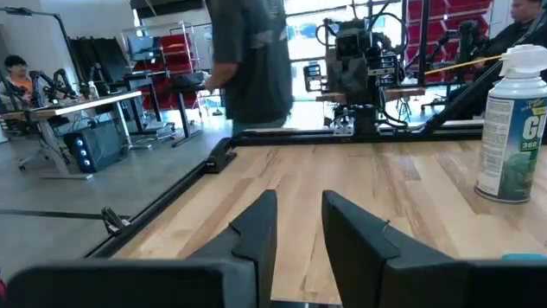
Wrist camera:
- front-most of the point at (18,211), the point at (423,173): point at (423,173)
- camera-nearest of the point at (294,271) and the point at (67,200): point at (294,271)
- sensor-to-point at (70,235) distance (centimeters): 228.2
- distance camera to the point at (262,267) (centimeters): 6.4
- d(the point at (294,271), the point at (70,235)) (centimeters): 263.0
